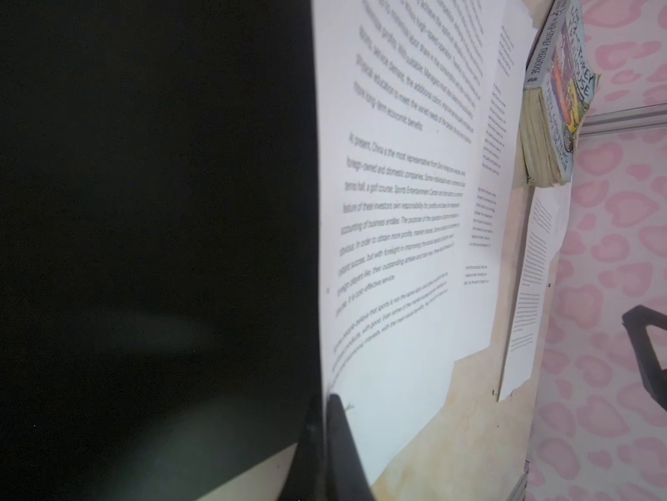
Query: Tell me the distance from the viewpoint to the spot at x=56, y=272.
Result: ~0.064 m
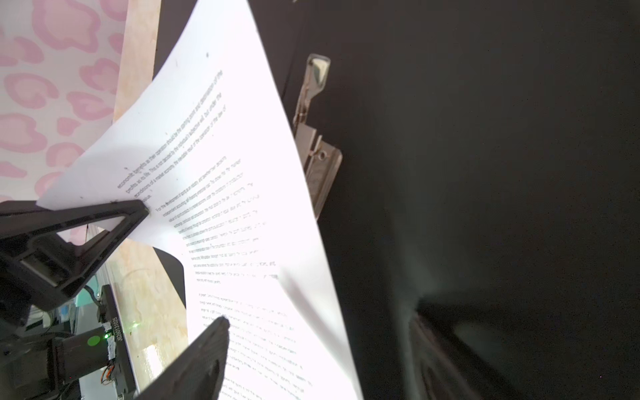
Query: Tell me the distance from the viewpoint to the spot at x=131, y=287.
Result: ~0.357 m
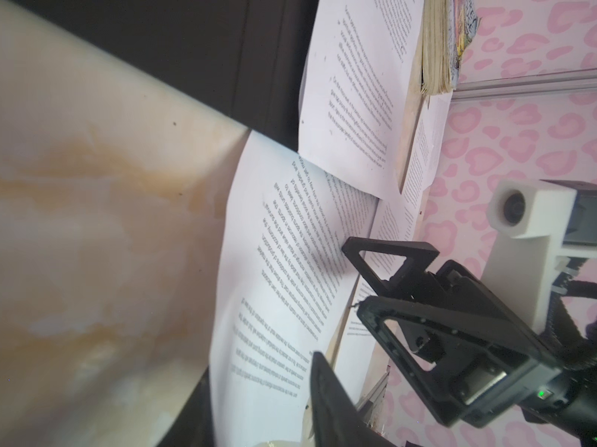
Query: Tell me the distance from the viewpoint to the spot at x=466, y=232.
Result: ~0.706 m
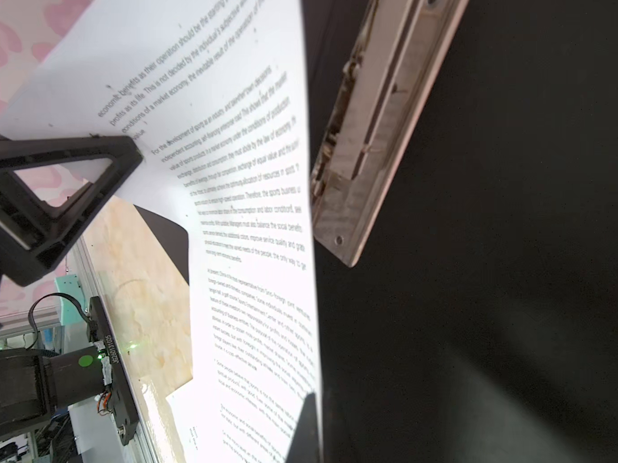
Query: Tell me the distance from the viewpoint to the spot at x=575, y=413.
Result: ~0.079 m
